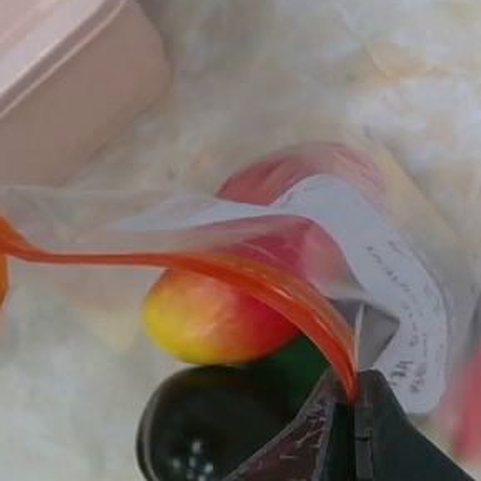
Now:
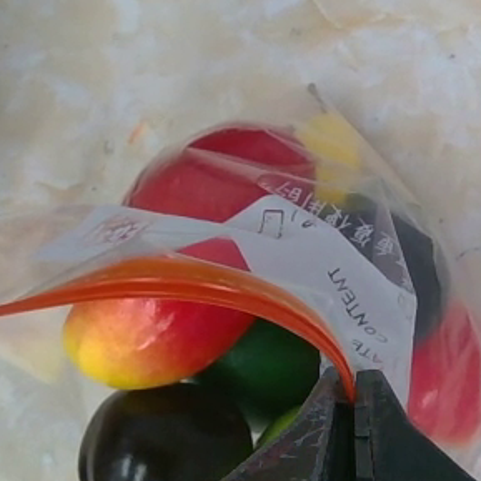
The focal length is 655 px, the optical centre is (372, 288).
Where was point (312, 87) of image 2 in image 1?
[364, 128]
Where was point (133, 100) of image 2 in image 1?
[198, 131]
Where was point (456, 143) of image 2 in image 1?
out of view
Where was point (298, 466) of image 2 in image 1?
on the gripper
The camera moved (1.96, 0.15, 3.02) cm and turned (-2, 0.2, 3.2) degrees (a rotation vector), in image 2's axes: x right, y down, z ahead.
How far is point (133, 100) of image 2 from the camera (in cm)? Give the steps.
Same point in image 1: (198, 131)
Lens distortion: small
Corrected for the turn = (198, 131) rotated by (2, -0.2, -3.2) degrees = (185, 117)
Shift in x = 185 - 133 = 52 px
Pixels from centre = 185 - 372 = -187 px
Depth = (focal length × move right - pixels from centre × move ahead) / shift = (655 × 1.96 - (-187) × 3.02) / 52 = (1283.8 - (-564.74)) / 52 = 1848.54 / 52 = 35.5 cm
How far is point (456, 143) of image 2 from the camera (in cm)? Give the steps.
Same point in image 1: out of view, so can't triangulate
Estimated depth ≈ 35.6 cm
